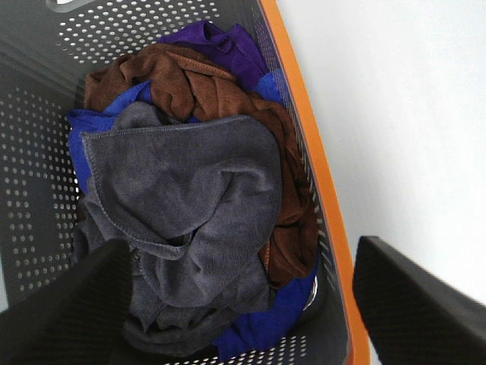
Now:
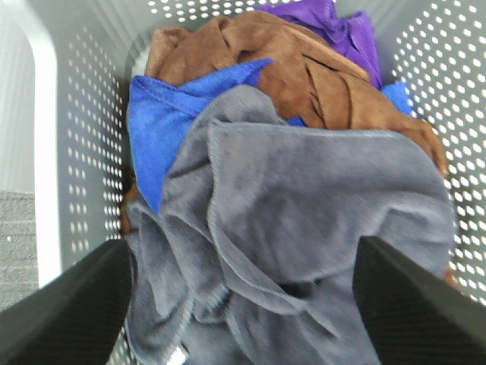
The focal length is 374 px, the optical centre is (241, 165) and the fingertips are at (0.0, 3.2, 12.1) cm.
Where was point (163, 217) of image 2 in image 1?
[87, 204]
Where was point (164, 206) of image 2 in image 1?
[86, 197]
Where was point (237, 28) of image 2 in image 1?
[128, 62]
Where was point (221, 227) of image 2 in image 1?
[120, 205]
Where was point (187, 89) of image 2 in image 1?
[106, 112]
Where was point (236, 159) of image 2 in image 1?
[110, 155]
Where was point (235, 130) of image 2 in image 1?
[105, 136]
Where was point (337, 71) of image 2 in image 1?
[211, 76]
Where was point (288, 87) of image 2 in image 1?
[173, 96]
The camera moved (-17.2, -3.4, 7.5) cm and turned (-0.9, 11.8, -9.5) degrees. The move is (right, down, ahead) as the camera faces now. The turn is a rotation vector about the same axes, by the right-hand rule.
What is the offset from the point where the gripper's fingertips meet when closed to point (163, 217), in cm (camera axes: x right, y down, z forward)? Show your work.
Match in image 1: (87, 204)
Lens distortion: small
With the camera's turn undone = (87, 204) rotated by (0.9, -11.8, 9.5) degrees = (-17, 166)
Shift in x = -17 - 163 = -180 px
Pixels from centre = -17 - 241 = -258 px
Depth = (focal length × move right - pixels from centre × move ahead) / shift = (374 × (-17.2) - (-258) × 7.5) / (-180) = (-6432.8 - (-1935)) / (-180) = -4497.8 / (-180) = 25.0 cm
Right of the camera = (x - centre x) × depth / focal length = (163 - 241) × 25.0 / 374 = -5.2 cm
Down from the camera = (y - centre y) × depth / focal length = (217 - 165) × 25.0 / 374 = 3.5 cm
From the fingertips = (right, down, depth) - fingertips = (-5.2, 3.5, 25.0) - (0.0, 3.2, 12.1) = (-5.2, 0.3, 12.9) cm
Between the fingers? no
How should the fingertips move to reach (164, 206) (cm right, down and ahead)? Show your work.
Match in image 1: (86, 197)
Lens distortion: small
With the camera's turn undone = (86, 197) rotated by (0.9, -11.8, 9.5) degrees = (-17, 159)
Shift in x = -17 - 164 = -181 px
Pixels from centre = -17 - 241 = -258 px
Depth = (focal length × move right - pixels from centre × move ahead) / shift = (374 × (-17.2) - (-258) × 7.5) / (-181) = (-6432.8 - (-1935)) / (-181) = -4497.8 / (-181) = 24.8 cm
Right of the camera = (x - centre x) × depth / focal length = (164 - 241) × 24.8 / 374 = -5.1 cm
Down from the camera = (y - centre y) × depth / focal length = (206 - 165) × 24.8 / 374 = 2.7 cm
From the fingertips = (right, down, depth) - fingertips = (-5.1, 2.7, 24.8) - (0.0, 3.2, 12.1) = (-5.1, -0.5, 12.7) cm
Between the fingers? no
